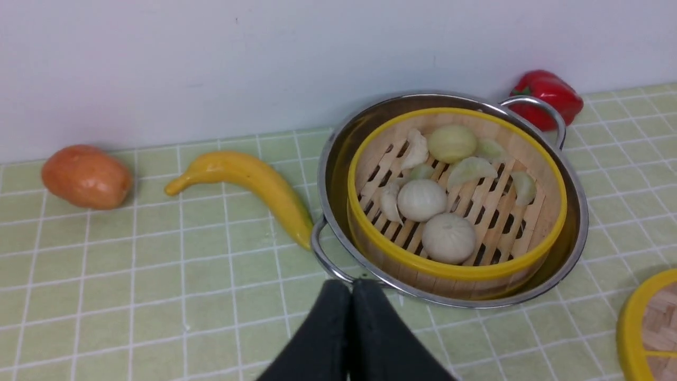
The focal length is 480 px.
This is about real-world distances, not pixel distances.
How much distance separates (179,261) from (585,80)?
23.81 inches

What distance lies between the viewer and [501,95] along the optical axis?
0.677 meters

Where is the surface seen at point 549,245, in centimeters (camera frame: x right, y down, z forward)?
(19.8, 4.6, 45.6)

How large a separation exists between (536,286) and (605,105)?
1.337 ft

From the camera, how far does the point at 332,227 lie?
18.05 inches

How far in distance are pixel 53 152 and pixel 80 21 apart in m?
0.190

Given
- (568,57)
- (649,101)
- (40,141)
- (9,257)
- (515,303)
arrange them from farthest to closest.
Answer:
(649,101)
(568,57)
(40,141)
(9,257)
(515,303)

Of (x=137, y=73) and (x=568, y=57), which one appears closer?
(x=137, y=73)

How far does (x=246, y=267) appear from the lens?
50.2 cm

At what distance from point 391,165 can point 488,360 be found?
0.224m

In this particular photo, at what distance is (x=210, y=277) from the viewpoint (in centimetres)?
49.2

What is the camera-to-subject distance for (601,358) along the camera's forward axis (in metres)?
0.476

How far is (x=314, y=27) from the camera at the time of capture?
512mm

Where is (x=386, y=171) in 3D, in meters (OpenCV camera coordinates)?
(0.050, -0.028, 0.527)

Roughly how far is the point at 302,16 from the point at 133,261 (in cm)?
30.9

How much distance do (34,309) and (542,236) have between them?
497 mm

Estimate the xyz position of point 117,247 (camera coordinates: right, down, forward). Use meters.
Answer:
(-0.236, 0.054, 0.505)

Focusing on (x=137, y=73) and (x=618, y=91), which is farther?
(x=618, y=91)

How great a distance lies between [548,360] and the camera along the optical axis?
1.540ft

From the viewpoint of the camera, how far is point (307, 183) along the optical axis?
0.577 metres

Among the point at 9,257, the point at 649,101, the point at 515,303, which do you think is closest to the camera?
the point at 515,303

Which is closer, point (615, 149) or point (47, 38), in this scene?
point (47, 38)

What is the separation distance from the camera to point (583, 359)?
1.555 ft
